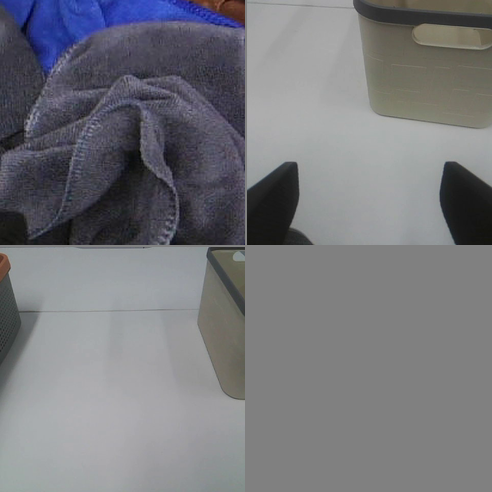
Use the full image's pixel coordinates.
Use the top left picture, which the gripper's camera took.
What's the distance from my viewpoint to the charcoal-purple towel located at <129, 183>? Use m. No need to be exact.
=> 0.29 m
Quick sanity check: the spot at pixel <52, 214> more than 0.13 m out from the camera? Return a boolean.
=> true
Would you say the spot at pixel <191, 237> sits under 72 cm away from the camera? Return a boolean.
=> true
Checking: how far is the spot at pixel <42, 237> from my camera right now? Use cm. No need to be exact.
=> 29 cm
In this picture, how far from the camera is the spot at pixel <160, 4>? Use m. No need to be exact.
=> 0.34 m
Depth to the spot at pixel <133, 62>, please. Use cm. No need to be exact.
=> 33 cm
